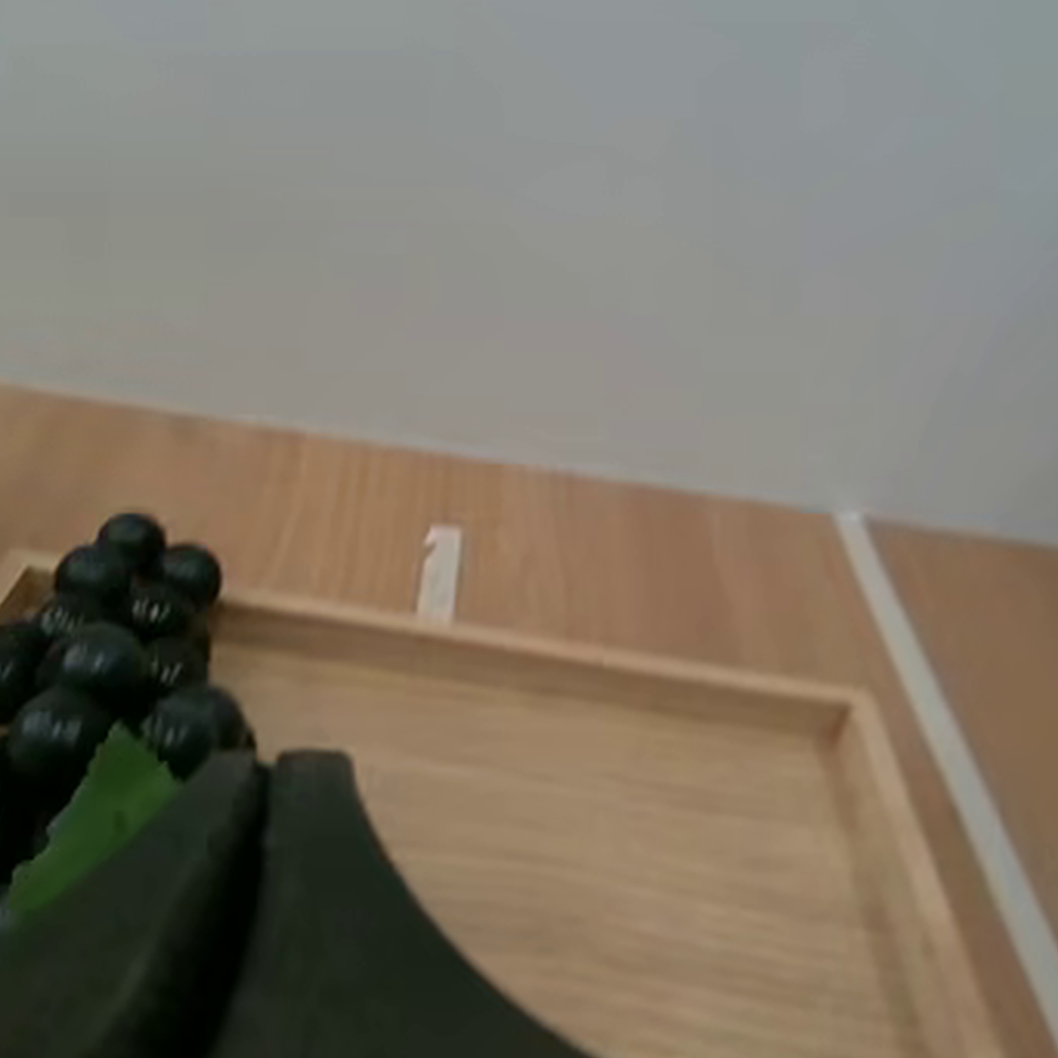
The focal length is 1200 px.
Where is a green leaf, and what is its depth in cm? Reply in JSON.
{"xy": [128, 787], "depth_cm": 22.8}
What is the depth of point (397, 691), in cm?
35.1
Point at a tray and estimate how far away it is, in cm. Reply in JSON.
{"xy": [675, 852], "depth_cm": 30.9}
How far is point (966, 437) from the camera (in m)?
0.477
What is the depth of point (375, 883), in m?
0.089
